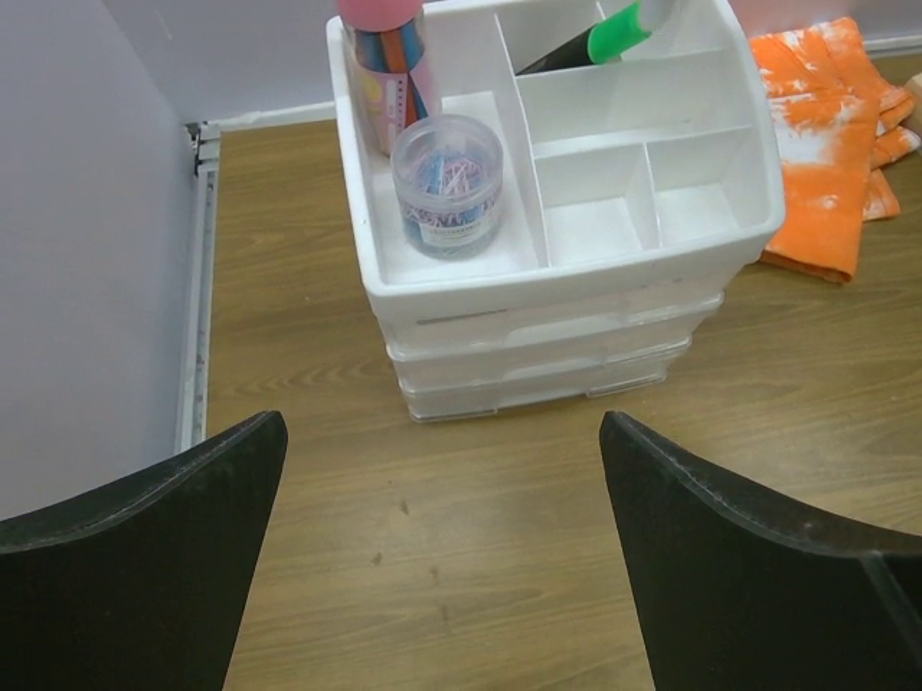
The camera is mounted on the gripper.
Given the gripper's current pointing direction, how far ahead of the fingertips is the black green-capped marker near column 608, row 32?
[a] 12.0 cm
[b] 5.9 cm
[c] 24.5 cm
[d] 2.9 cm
c
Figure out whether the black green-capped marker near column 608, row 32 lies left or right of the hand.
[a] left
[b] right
b
